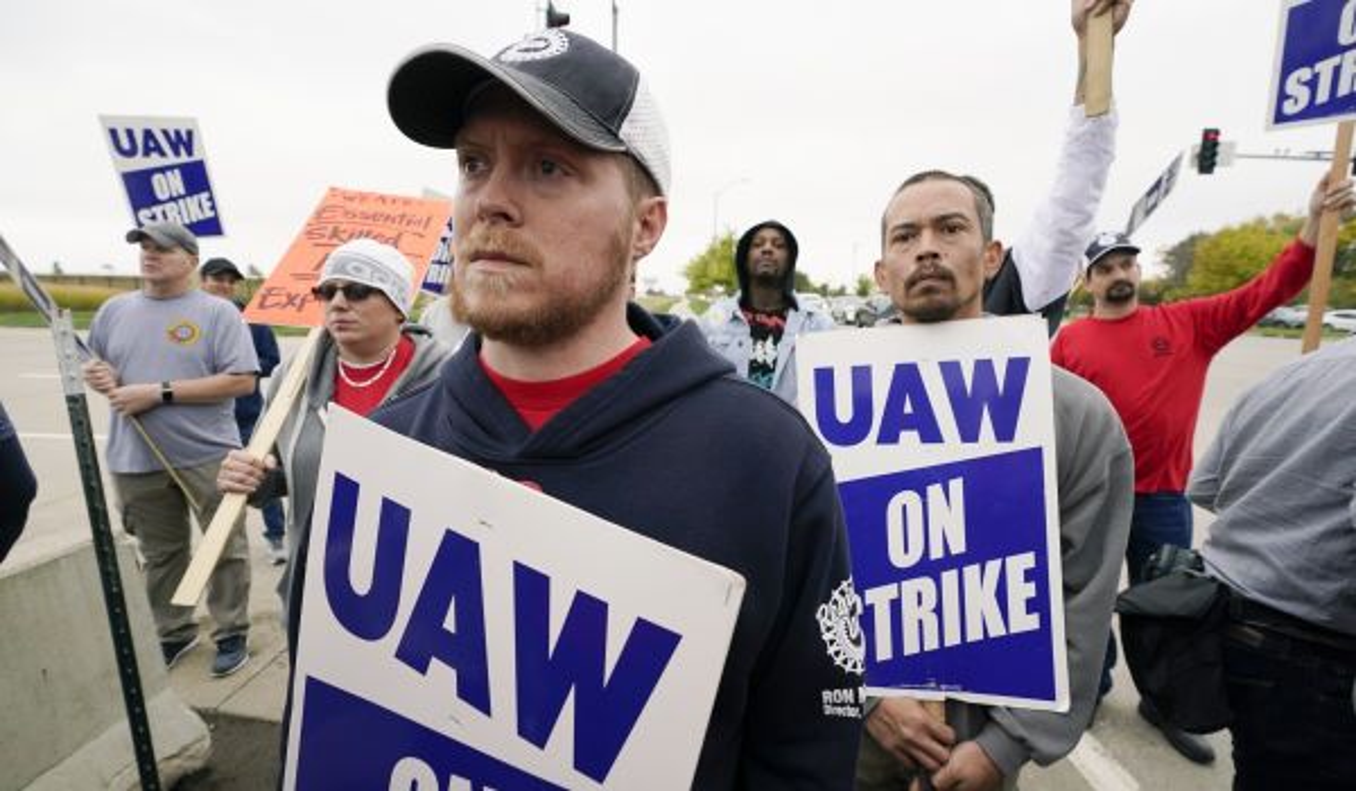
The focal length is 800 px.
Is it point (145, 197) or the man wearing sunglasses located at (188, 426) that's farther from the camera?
Point (145, 197)
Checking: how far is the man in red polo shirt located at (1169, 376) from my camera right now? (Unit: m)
About 2.418 m
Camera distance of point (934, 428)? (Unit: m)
About 1.415 m
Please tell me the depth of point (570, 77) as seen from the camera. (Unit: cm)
About 97.8 cm
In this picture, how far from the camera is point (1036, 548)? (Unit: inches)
About 53.6 in
